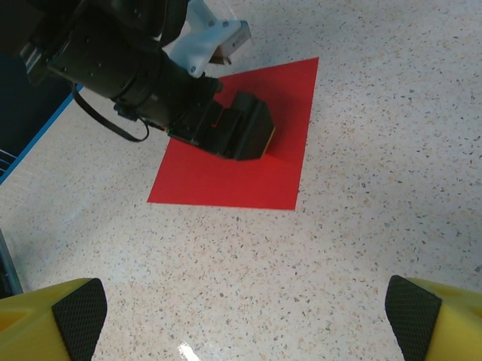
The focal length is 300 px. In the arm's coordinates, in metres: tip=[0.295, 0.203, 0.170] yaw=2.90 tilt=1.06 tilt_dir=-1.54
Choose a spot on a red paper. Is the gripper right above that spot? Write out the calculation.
Red paper: pixel (193, 177)
Spot straight below the gripper: (339, 329)
Offset right in the image ≈ -0.143 m
Offset up in the image ≈ 0.171 m
Image right, in the arm's axes = (cos(yaw), sin(yaw)) = (cos(2.90), sin(2.90)) = (-0.971, 0.239)
Image up, in the arm's axes = (-sin(yaw), cos(yaw)) = (-0.239, -0.971)
Move = offset right · image right + offset up · image up = -0.143 · (-0.971, 0.239) + 0.171 · (-0.239, -0.971) = (0.098, -0.200) m
Goal = tip + move = (0.295, 0.203) + (0.098, -0.200) = (0.393, 0.003) m
Distance to move = √(0.098² + (-0.200)²) = 0.223 m
Lined up (within 0.02 m)? 0.223 ≥ 0.02, so no
